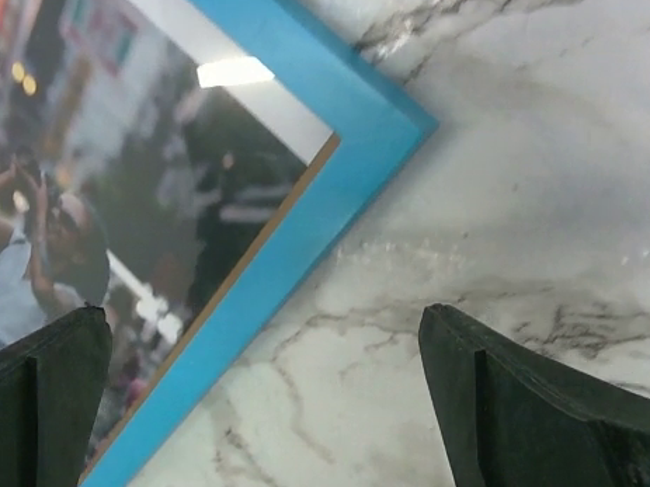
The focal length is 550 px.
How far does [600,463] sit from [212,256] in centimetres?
18.5

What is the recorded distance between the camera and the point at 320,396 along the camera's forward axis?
0.249 metres

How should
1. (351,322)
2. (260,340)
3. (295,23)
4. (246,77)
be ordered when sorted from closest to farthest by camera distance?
(295,23)
(246,77)
(351,322)
(260,340)

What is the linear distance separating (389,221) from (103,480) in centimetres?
23.7

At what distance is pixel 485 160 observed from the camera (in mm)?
188

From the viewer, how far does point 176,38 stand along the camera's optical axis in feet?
0.685

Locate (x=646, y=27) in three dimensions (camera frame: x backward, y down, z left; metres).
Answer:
(-0.160, -0.061, -0.090)

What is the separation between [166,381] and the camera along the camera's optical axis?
0.262m

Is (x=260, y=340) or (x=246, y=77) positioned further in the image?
(x=260, y=340)

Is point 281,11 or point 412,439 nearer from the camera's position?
point 281,11

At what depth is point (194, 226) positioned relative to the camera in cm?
23.3

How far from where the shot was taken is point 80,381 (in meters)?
0.123

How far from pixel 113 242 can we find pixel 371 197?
0.439 feet

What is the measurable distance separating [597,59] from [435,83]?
0.156 feet

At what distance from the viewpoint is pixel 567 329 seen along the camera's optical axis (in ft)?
0.638

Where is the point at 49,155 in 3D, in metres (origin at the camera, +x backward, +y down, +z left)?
(-0.256, -0.043, 0.133)

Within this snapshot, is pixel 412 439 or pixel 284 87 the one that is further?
pixel 412 439

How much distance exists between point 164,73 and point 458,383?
0.539 ft

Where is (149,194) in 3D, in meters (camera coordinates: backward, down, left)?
(-0.238, -0.022, 0.077)

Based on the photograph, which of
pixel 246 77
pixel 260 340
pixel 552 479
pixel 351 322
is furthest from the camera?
pixel 260 340

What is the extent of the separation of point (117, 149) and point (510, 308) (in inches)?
6.87

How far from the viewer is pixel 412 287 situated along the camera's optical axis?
0.214 meters

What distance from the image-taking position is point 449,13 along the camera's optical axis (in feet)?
0.587
